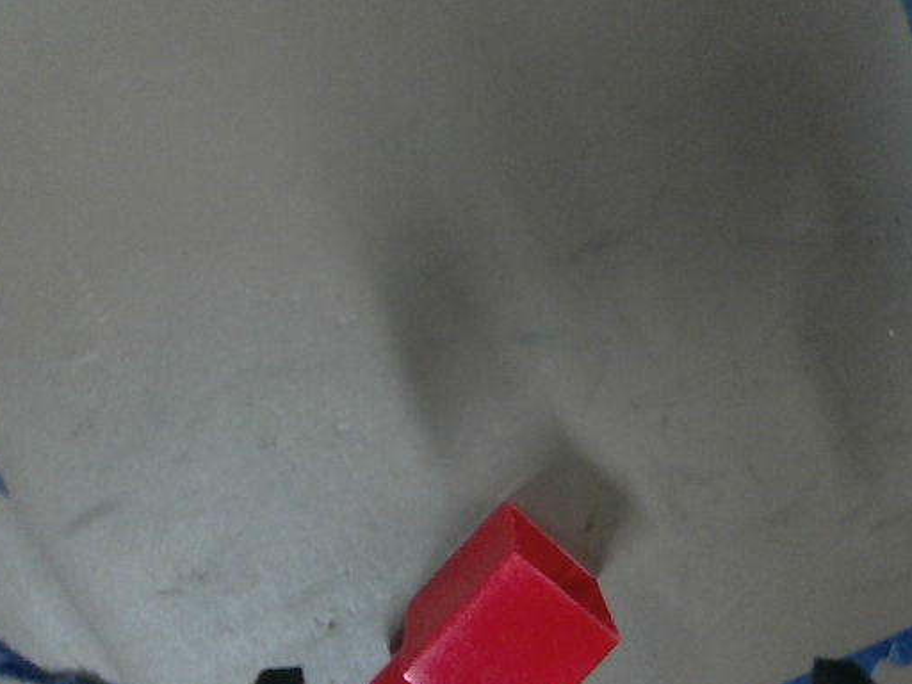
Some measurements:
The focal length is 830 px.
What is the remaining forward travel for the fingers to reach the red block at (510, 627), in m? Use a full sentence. The forward offset of the red block at (510, 627) from the gripper's fingertips along the tool axis is 0.012m.
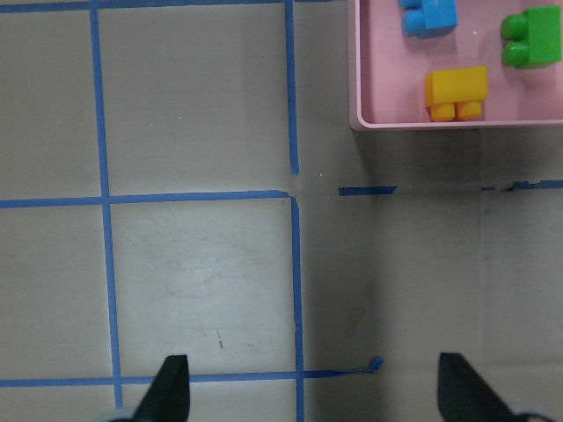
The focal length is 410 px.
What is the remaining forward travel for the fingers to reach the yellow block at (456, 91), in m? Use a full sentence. The forward offset of the yellow block at (456, 91) from the gripper's fingertips along the tool axis is 0.333m.
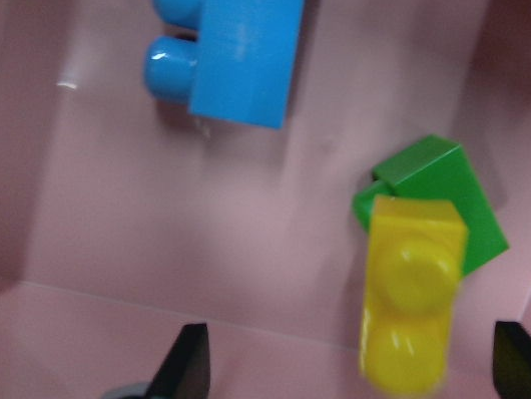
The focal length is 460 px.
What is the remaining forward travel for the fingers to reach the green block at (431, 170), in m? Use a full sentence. The forward offset of the green block at (431, 170) from the gripper's fingertips along the tool axis is 0.062m.
